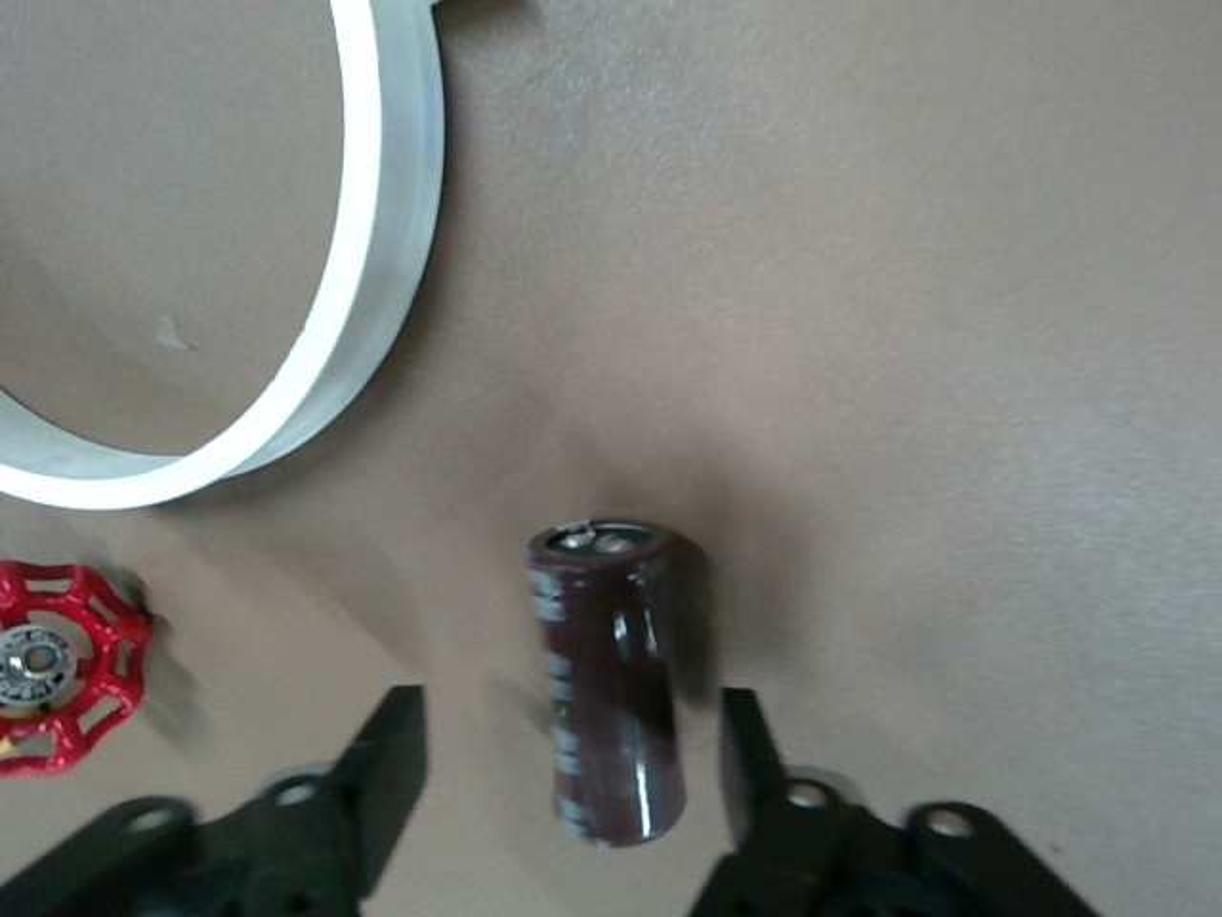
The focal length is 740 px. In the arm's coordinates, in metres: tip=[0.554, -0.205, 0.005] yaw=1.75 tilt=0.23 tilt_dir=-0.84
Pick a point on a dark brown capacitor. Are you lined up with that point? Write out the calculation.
Dark brown capacitor: at (600, 572)
Where the gripper would land: (570, 746)
Offset right in the image ≈ 0.009 m
Offset up in the image ≈ 0.045 m
Image right, in the arm's axes = (cos(yaw), sin(yaw)) = (cos(1.75), sin(1.75)) = (-0.178, 0.984)
Image up, in the arm's axes = (-sin(yaw), cos(yaw)) = (-0.984, -0.178)
Move = offset right × image right + offset up × image up = 0.009 × (-0.178, 0.984) + 0.045 × (-0.984, -0.178) = (-0.046, 0.001) m
New position = tip + move = (0.554, -0.205) + (-0.046, 0.001) = (0.508, -0.204) m
Length of the move = √((-0.046)² + 0.001²) = 0.046 m
Lined up (within 0.02 m)? 0.046 ≥ 0.02, so no
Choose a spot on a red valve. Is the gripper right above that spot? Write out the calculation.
Red valve: at (73, 640)
Where the gripper would land: (570, 746)
Offset right in the image ≈ -0.125 m
Offset up in the image ≈ 0.018 m
Image right, in the arm's axes = (cos(yaw), sin(yaw)) = (cos(1.75), sin(1.75)) = (-0.178, 0.984)
Image up, in the arm's axes = (-sin(yaw), cos(yaw)) = (-0.984, -0.178)
Move = offset right × image right + offset up × image up = -0.125 × (-0.178, 0.984) + 0.018 × (-0.984, -0.178) = (0.005, -0.126) m
New position = tip + move = (0.554, -0.205) + (0.005, -0.126) = (0.559, -0.331) m
Length of the move = √(0.005² + (-0.126)²) = 0.126 m
Lined up (within 0.02 m)? 0.126 ≥ 0.02, so no
